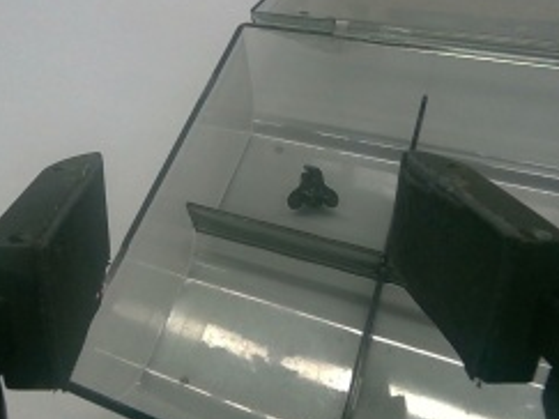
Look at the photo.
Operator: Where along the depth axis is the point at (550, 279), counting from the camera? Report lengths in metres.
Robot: 0.075 m.
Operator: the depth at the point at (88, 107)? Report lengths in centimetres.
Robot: 21.1 cm.
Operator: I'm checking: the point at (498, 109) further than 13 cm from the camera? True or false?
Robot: True.
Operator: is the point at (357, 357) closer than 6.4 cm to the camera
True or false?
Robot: False.
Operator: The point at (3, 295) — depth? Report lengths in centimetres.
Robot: 6.6 cm.
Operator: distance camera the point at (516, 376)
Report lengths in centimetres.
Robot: 8.0 cm.
